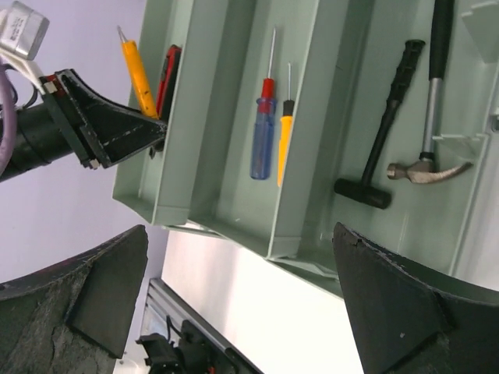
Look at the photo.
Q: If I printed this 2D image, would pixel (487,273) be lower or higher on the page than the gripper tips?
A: In the 2D image, pixel (487,273) appears lower than the gripper tips.
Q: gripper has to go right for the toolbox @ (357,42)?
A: Yes.
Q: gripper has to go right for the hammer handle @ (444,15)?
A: Yes.
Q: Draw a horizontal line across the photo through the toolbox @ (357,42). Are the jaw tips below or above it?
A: The jaw tips appear below the toolbox @ (357,42) in the photo.
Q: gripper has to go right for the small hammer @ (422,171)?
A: Yes.
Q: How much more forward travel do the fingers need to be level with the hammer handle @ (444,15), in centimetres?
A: Roughly 28.4 centimetres.
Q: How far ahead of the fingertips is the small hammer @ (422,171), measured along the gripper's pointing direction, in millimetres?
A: Something like 150 millimetres.
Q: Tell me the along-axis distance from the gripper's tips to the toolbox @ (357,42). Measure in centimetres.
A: Around 34.3 centimetres forward.
